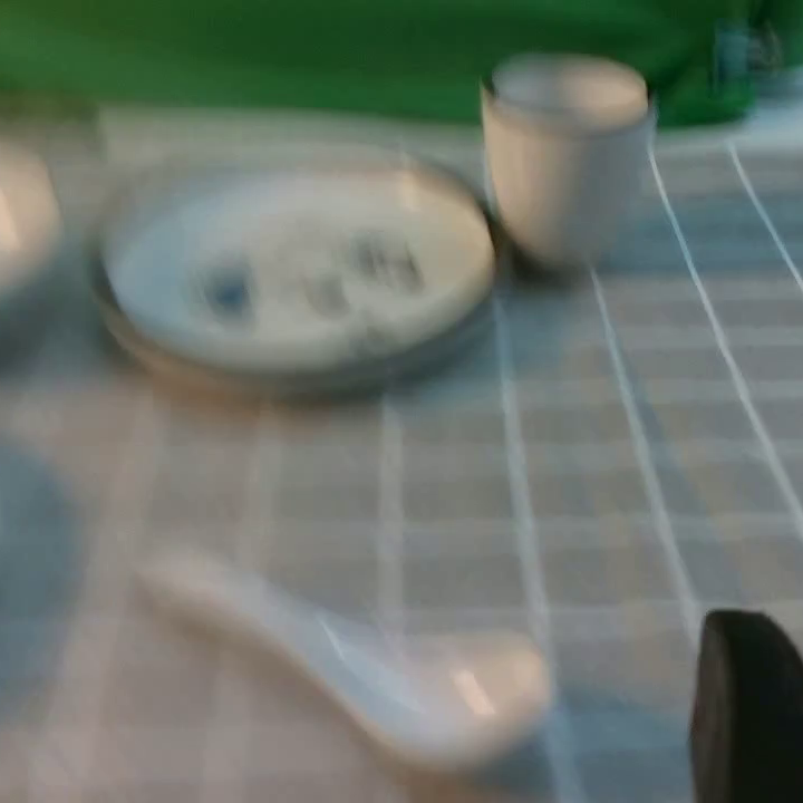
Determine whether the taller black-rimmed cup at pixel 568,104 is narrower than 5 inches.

Yes.

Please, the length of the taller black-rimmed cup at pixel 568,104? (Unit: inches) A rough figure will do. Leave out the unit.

4

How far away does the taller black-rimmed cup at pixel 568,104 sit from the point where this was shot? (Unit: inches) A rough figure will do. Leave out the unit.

19

